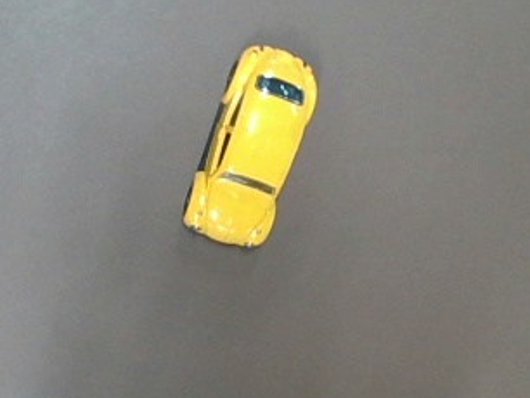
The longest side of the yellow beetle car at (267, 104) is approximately 10.4 cm.
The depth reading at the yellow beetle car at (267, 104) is 33.4 cm.
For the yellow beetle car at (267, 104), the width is 4.4 cm.
